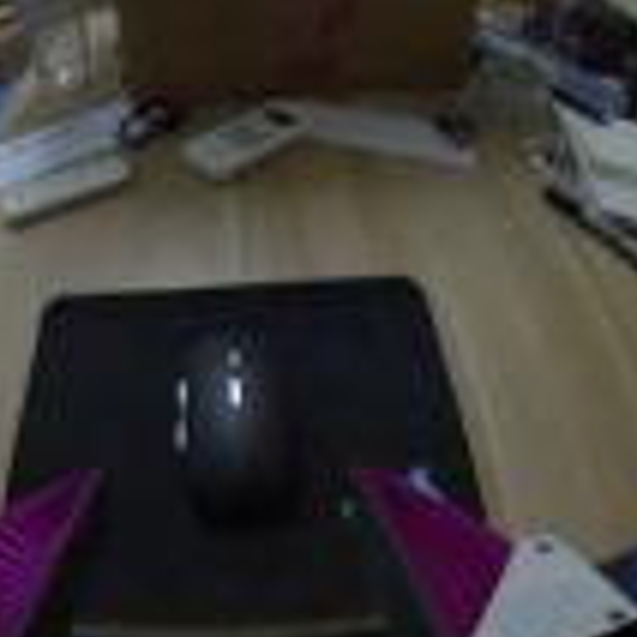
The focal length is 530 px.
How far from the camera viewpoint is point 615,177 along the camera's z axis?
1.559 ft

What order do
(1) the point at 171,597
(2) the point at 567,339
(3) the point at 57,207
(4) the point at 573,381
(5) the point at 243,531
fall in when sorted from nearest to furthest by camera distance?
(1) the point at 171,597, (5) the point at 243,531, (4) the point at 573,381, (2) the point at 567,339, (3) the point at 57,207

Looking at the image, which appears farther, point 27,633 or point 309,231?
point 309,231

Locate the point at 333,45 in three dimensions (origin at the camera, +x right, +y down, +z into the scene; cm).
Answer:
(2.6, -28.9, 50.9)

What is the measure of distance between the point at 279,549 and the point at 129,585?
77 millimetres

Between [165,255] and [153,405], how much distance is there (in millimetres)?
131

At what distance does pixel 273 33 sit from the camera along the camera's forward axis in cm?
47.8

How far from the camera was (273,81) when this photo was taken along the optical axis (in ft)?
1.72

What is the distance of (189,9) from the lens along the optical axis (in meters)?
0.43

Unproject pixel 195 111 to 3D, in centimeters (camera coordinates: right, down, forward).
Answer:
(-12.6, -22.1, 51.9)

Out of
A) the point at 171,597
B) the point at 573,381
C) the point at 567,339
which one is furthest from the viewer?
the point at 567,339

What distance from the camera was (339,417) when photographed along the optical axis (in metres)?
0.30

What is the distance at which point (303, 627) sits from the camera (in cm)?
22.2

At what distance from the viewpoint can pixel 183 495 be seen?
25.8cm

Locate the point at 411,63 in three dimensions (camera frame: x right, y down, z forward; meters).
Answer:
(0.119, -0.289, 0.554)

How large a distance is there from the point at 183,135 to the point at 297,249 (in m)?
0.20

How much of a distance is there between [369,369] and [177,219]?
19.9cm

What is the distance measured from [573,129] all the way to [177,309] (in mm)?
493

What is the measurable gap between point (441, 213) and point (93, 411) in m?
0.31

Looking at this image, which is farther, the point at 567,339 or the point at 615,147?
the point at 615,147

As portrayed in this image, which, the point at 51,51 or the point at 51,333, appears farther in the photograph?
the point at 51,51

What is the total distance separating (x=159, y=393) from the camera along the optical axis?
0.968 ft

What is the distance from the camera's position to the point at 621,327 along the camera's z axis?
1.200 feet
